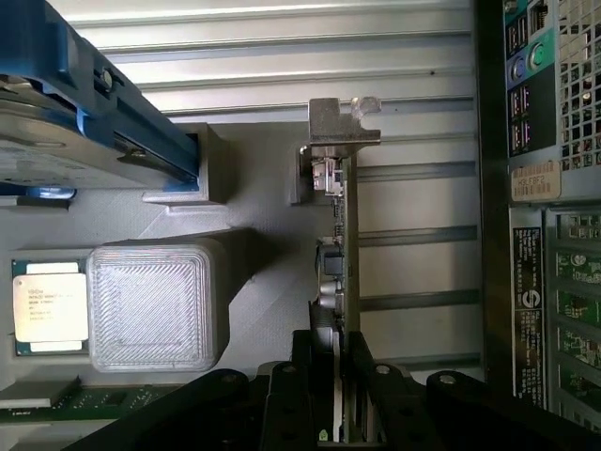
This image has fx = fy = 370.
<question>How far back from the lens is the square silver processor chip at column 48, row 304 in centimeters? Just the number.</question>
<answer>20.1</answer>
<question>Depth order question: does the gpu at column 342, row 245 come after the grey holder at column 259, row 283 going away from the camera? Return a boolean.</question>
<answer>false</answer>
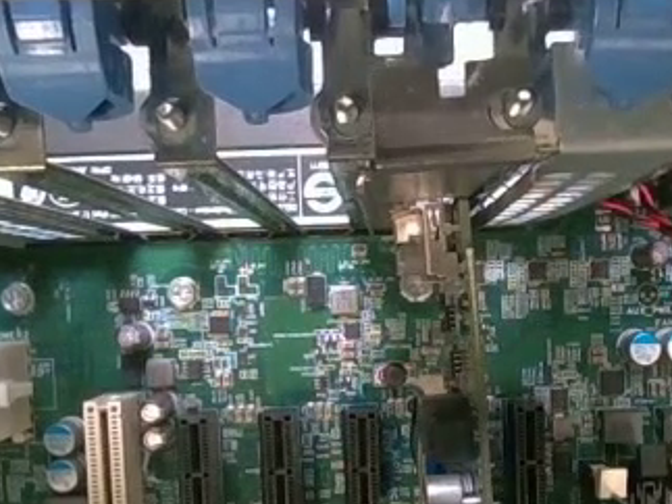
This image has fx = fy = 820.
<question>How far back from the lens is the spot at column 55, row 305 in centimeters? Just the number.</question>
<answer>21.0</answer>
<question>Depth order question: does the spot at column 36, row 148 come after the spot at column 627, row 219 going away from the camera? Return a boolean.</question>
<answer>false</answer>
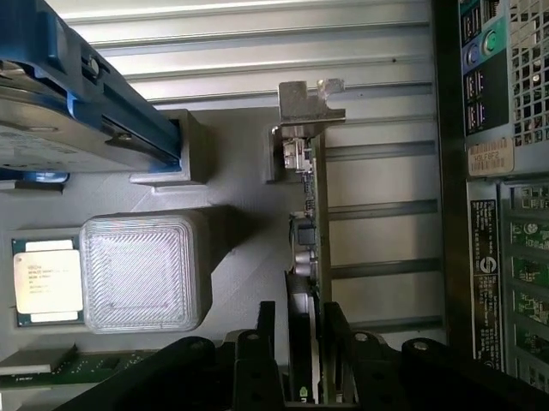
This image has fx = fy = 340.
<question>How far back from the lens is the green memory stick at column 86, row 369 in centimeters? Just the number.</question>
<answer>20.0</answer>
<question>Depth order question: does the pale ribbed block at column 146, row 271 come after the gpu at column 306, row 231 going away from the camera? Return a boolean.</question>
<answer>false</answer>
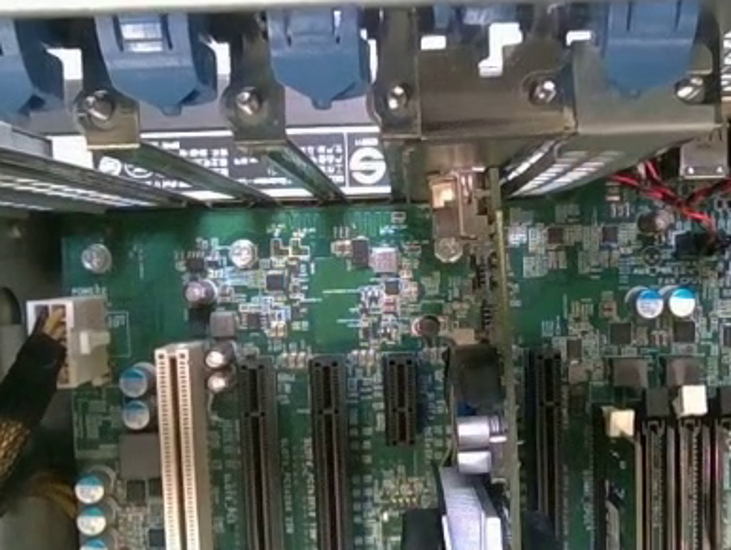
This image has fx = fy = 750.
<question>How far back from the lens is the green motherboard at column 306, row 280 in centimeters? Just the number.</question>
<answer>21.4</answer>
<question>Depth order question: does the spot at column 265, row 367 come after the spot at column 78, row 27 going away from the camera? Return a boolean.</question>
<answer>true</answer>
